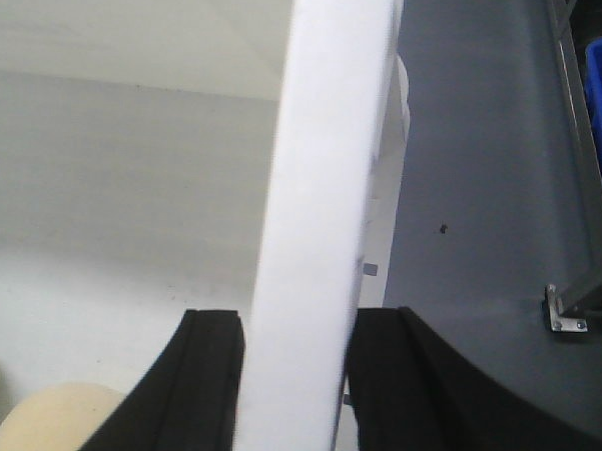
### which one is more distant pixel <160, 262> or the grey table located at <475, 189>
The grey table located at <475, 189>.

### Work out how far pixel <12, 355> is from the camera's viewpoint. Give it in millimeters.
Roughly 325 millimeters.

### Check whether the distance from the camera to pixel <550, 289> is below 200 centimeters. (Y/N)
Y.

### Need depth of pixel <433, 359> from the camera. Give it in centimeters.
Roughly 9 centimeters.

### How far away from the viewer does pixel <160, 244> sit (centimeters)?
Roughly 33 centimeters.

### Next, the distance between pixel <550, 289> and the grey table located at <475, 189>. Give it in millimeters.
Roughly 301 millimeters.

